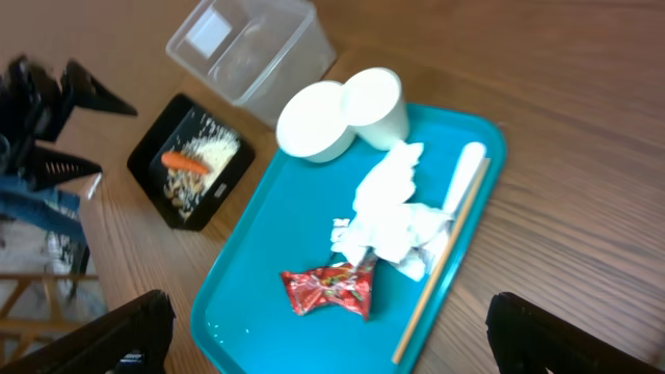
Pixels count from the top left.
**Which has the lower depth value, point 135,193 or point 353,312? Answer in a sentence.**
Point 353,312 is closer to the camera.

**distance camera point 379,97
Answer in a sentence.**
It's roughly 0.37 m from the lens.

**Find the depth of point 507,140. Tell me briefly.**
0.38 m.

**Point 135,193 is how far from point 42,182? Tell me briefly.**
0.34 m or so.

**Based on this photo, what's the distance between point 379,97 and point 333,322? Answer in a sentence.**
The distance is about 0.26 m.

**Report the depth value at point 554,133. Answer in a sentence.**
It's about 0.36 m away.

